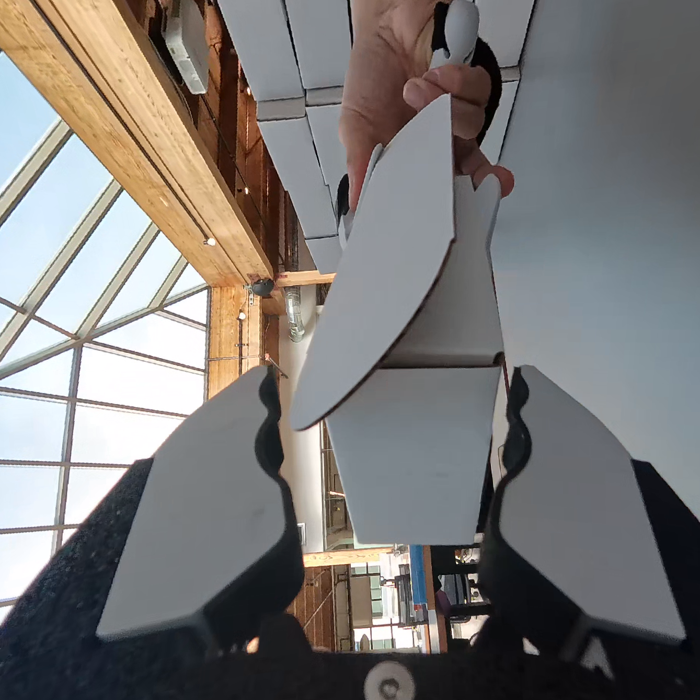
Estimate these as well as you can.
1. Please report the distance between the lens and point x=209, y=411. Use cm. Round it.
Roughly 10 centimetres from the viewpoint.
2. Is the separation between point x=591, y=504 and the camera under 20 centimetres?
Yes.
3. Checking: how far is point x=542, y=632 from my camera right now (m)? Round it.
Approximately 0.06 metres.
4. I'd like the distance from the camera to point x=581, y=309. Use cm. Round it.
Looks like 31 centimetres.
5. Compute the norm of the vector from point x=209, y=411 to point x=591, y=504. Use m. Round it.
I'd say 0.09 metres.
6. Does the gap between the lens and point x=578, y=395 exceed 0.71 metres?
No.
